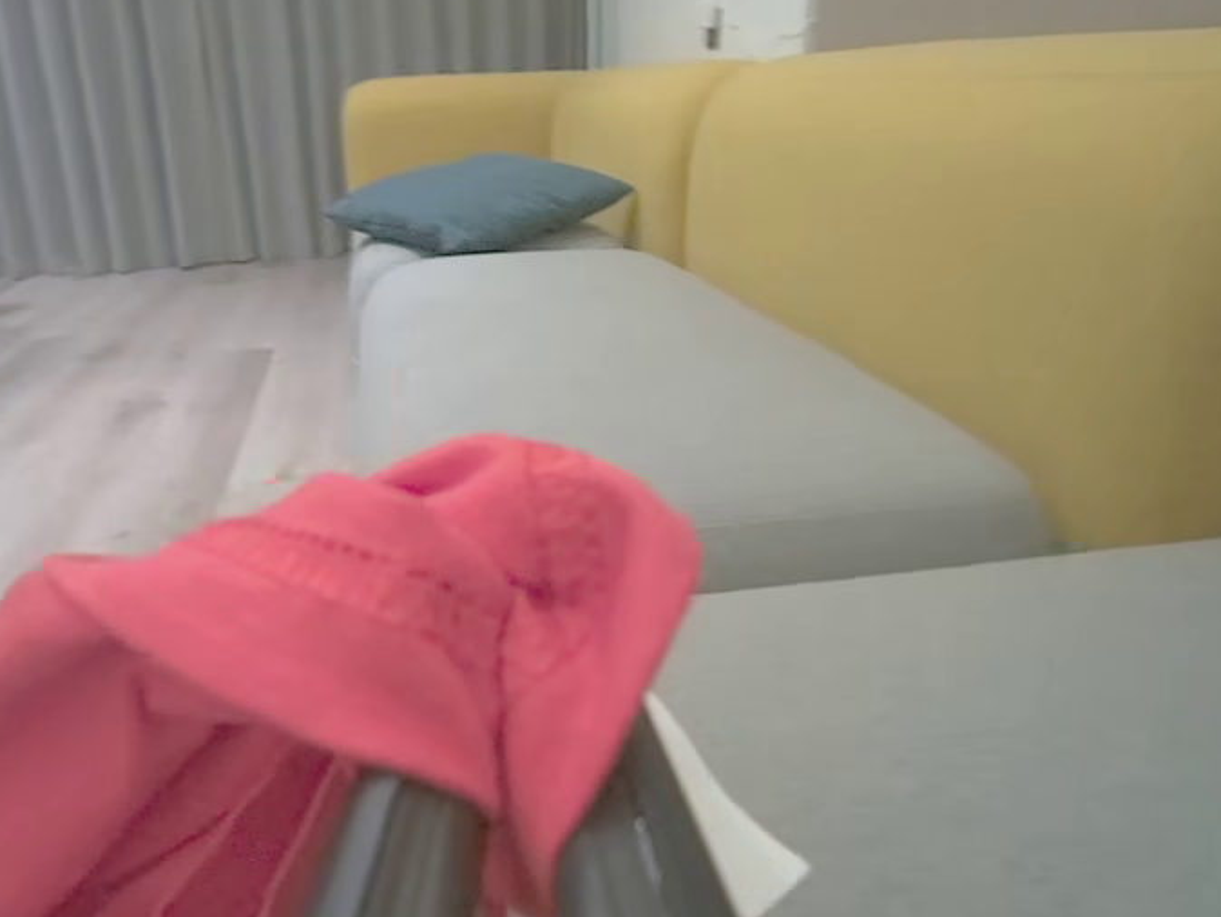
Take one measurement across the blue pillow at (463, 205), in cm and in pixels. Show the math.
Physical size ≈ 63.4 cm
Endpoints: (333, 220), (631, 186)
Apparent size = √((631 − 333)² + (220 − 186)²) = 300 px
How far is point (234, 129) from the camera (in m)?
3.494
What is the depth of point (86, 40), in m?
3.282
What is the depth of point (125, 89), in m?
3.370
